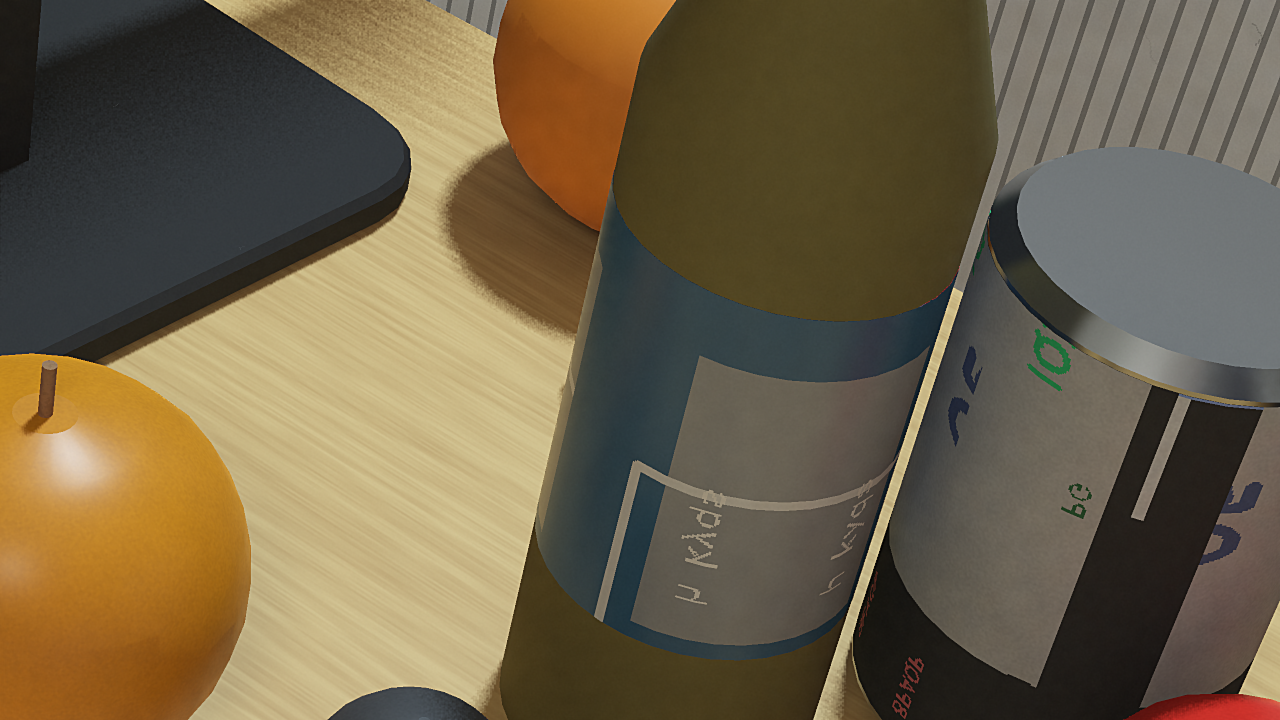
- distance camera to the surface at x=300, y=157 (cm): 65
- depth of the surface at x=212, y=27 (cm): 69
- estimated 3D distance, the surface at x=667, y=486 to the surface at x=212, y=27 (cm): 26
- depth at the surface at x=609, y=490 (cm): 49
